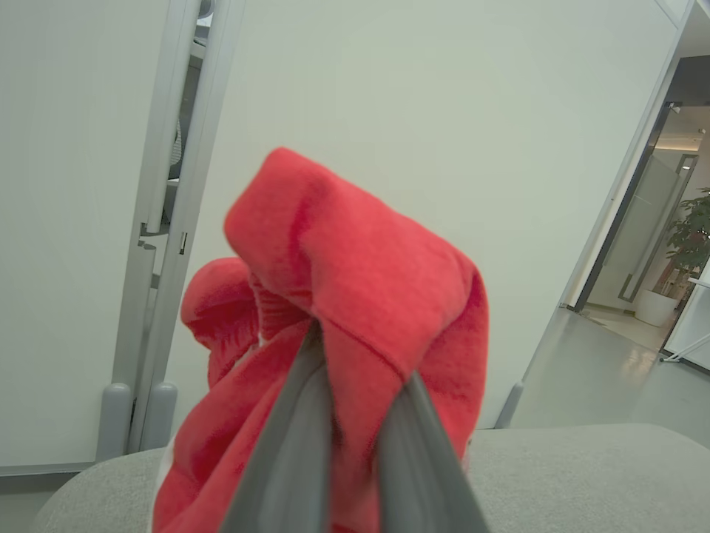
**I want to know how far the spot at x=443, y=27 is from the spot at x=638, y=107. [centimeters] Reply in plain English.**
The distance of the spot at x=443, y=27 from the spot at x=638, y=107 is about 64.1 cm.

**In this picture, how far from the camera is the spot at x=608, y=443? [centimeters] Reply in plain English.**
The spot at x=608, y=443 has a depth from the camera of 57.7 cm.

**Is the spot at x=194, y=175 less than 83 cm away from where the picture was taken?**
yes

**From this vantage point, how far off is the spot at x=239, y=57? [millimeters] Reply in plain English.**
Relative to the camera, the spot at x=239, y=57 sits at a depth of 499 mm.

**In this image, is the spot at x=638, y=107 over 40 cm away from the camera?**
yes

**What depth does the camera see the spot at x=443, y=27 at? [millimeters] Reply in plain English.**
Looking through the camera, the spot at x=443, y=27 is about 611 mm away.

